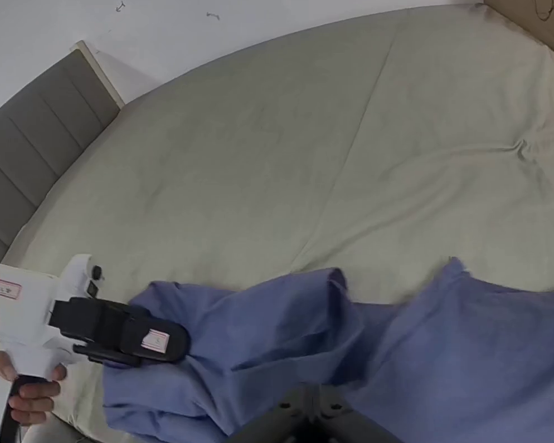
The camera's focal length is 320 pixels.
Work out how much farther point column 120, row 164 lies from the camera than point column 416, row 303 does. [centimeters] Number only.
49.3

Camera distance of point column 208, row 285? [centimeters] Number only.
31.6

I'm wondering how far point column 208, row 285 is from point column 358, row 87. [centimeters] Number only.
39.8

Which is farther from the spot the photo was taken from, point column 358, row 87 or point column 250, row 230?
point column 358, row 87

How far off is point column 311, row 341 from whoever took this picture? [centimeters] Number only.
21.5

